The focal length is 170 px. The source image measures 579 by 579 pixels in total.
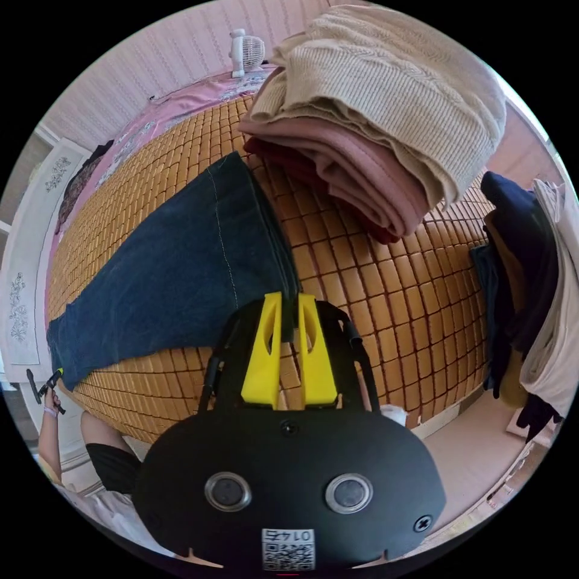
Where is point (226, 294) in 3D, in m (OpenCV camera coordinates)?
(-0.074, -0.002, 0.183)

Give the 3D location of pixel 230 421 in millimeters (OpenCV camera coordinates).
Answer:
(-20, 42, 45)

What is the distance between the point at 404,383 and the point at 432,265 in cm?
15.9

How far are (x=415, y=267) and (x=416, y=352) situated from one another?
0.109 m

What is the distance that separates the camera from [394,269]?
0.606 ft

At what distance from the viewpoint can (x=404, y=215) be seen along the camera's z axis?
0.345 ft

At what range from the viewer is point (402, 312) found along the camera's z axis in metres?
0.179

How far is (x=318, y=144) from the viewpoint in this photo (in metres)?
0.092

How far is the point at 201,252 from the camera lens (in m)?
0.194

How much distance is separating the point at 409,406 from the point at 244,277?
0.270 meters

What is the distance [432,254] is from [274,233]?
21.6 centimetres

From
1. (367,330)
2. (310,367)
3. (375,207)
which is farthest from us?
(367,330)

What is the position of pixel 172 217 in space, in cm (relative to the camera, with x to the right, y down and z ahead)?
(-18.2, -12.0, 20.5)

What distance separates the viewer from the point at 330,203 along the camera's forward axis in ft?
0.655

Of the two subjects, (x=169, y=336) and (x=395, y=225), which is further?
(x=169, y=336)

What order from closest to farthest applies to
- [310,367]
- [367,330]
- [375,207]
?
[310,367] < [375,207] < [367,330]

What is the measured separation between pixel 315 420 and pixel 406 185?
0.153 m

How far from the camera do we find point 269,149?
0.161m

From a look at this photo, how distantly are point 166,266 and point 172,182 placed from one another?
195 mm

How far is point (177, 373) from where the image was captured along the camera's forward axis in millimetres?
192

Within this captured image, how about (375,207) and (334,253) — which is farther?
(334,253)

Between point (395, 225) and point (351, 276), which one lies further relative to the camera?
point (351, 276)

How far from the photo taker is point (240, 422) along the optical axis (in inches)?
1.77
